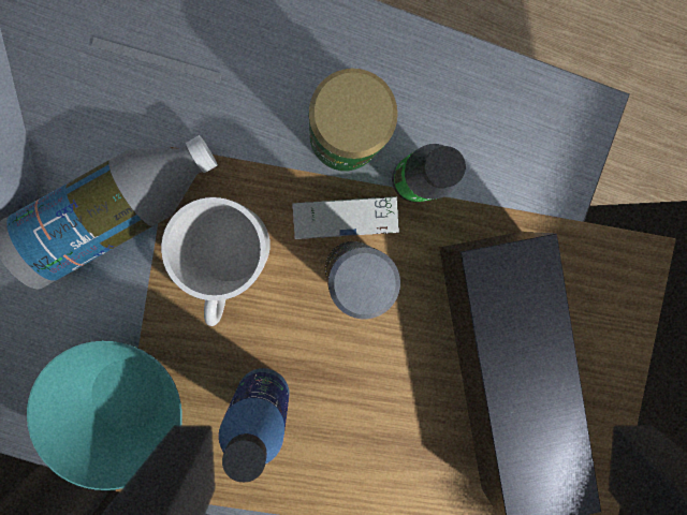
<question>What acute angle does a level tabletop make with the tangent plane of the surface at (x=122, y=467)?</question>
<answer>65 deg</answer>
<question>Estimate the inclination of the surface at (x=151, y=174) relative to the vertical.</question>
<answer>61 deg</answer>
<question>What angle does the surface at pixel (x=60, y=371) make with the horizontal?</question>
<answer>66 deg</answer>
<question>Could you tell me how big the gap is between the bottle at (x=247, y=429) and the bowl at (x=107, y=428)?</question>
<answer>37 millimeters</answer>
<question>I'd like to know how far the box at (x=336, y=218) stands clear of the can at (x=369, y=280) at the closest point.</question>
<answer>6 millimeters</answer>
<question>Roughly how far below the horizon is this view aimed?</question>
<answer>85 deg</answer>
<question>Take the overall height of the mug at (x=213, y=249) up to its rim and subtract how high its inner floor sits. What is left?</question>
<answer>81 millimeters</answer>
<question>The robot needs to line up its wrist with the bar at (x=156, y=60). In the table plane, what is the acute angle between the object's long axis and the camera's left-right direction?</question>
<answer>15 deg</answer>
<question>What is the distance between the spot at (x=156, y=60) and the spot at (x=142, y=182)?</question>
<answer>132 millimeters</answer>
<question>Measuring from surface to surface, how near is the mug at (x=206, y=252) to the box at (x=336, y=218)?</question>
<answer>23 millimeters</answer>
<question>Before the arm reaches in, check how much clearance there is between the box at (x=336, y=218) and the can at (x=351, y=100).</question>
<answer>27 millimeters</answer>
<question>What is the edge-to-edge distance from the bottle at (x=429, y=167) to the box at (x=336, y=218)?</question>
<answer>6 millimeters</answer>
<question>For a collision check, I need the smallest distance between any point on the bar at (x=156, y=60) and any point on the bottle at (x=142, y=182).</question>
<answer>61 millimeters</answer>
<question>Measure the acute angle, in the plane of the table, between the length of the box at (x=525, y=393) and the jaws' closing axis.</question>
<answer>80 deg</answer>
